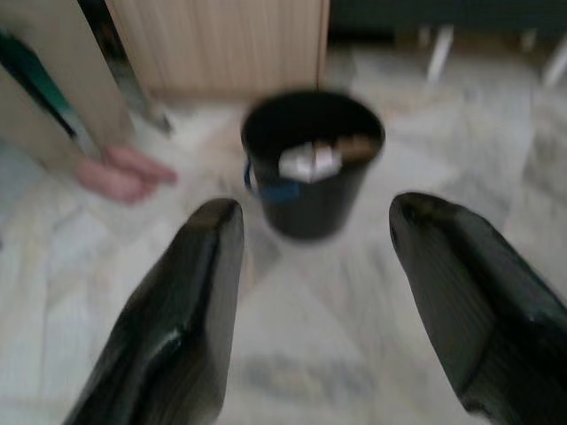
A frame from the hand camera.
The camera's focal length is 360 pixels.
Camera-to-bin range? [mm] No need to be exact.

641 millimeters.

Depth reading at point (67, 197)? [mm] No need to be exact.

960 millimeters.

